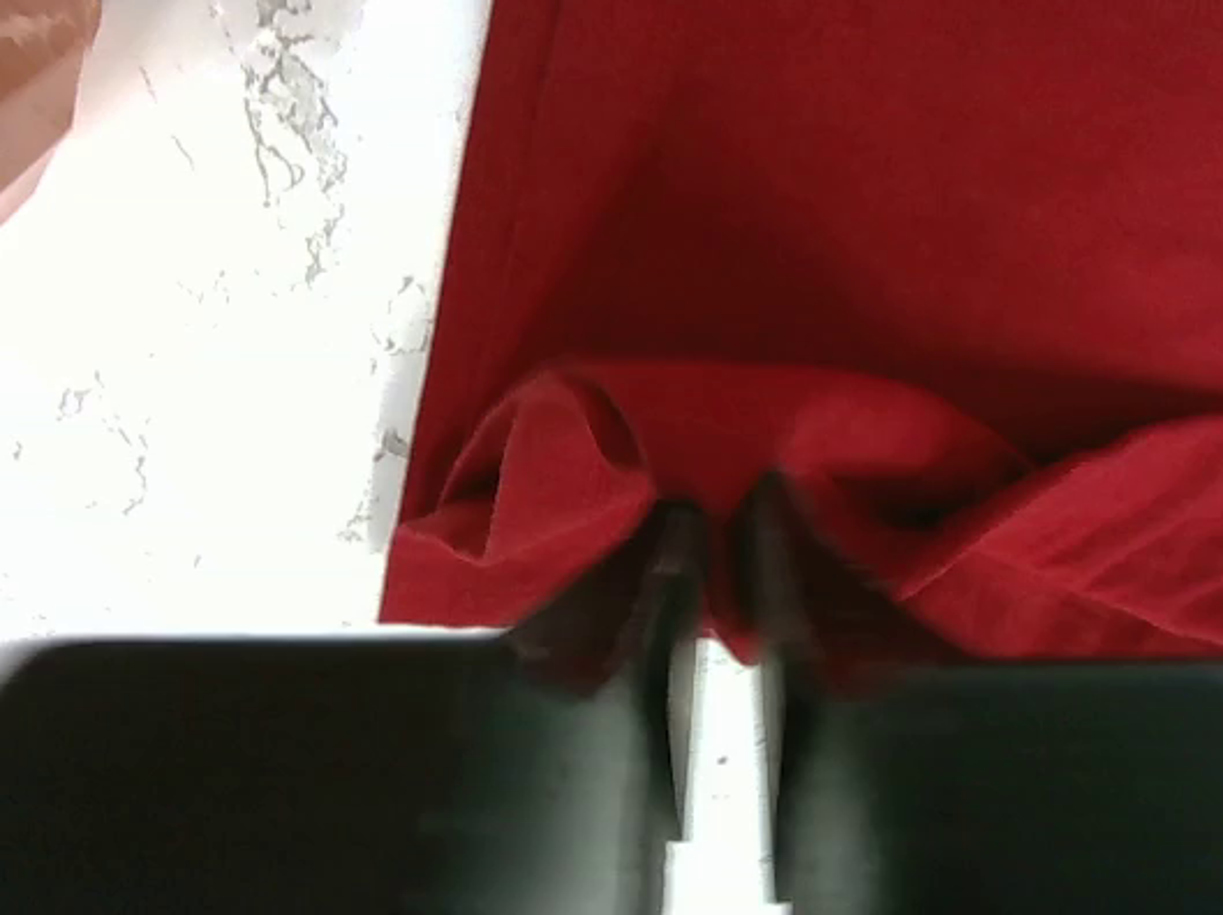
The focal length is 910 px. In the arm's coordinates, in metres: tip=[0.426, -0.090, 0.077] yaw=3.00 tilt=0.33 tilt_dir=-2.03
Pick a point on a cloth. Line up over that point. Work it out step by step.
Cloth: at (969, 169)
Spot straight below the gripper: (696, 289)
Error right in the picture ≈ 0.060 m
Error up in the picture ≈ 0.027 m
Picture right, in the arm's axes = (cos(yaw), sin(yaw)) = (cos(3.00), sin(3.00)) = (-0.990, 0.141)
Picture up, in the arm's axes = (-sin(yaw), cos(yaw)) = (-0.141, -0.990)
Move = error right × picture right + error up × picture up = 0.060 × (-0.990, 0.141) + 0.027 × (-0.141, -0.990) = (-0.063, -0.018) m
Target = tip + move = (0.426, -0.090) + (-0.063, -0.018) = (0.363, -0.108) m
Length of the move = √((-0.063)² + (-0.018)²) = 0.066 m
Lined up before moving (within 0.02 m)? 0.066 ≥ 0.02, so no
